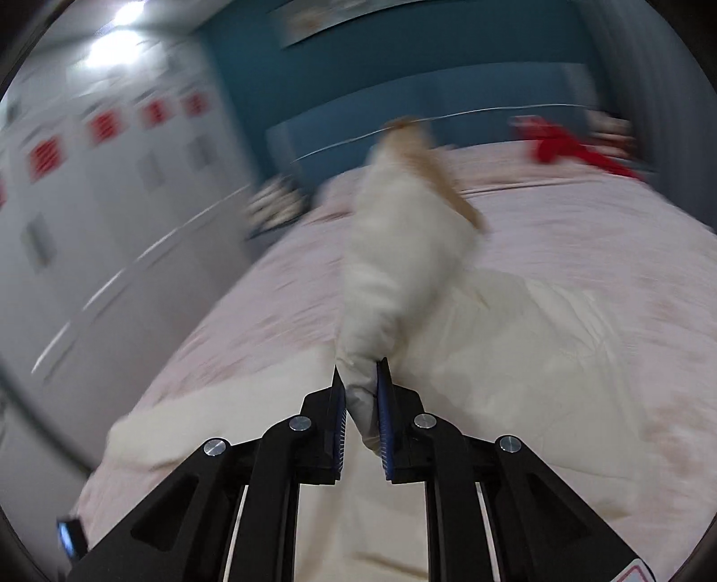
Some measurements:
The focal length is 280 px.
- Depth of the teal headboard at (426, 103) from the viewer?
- 1223 millimetres.
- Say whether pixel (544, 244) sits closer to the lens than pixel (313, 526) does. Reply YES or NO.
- NO.
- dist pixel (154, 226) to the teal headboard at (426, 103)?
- 1618 millimetres.
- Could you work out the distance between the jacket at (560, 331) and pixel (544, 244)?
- 423 millimetres.
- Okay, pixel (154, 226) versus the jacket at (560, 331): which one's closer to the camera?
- The jacket at (560, 331).
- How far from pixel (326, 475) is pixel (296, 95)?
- 2028 millimetres.
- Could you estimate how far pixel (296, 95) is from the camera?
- 1449 millimetres.
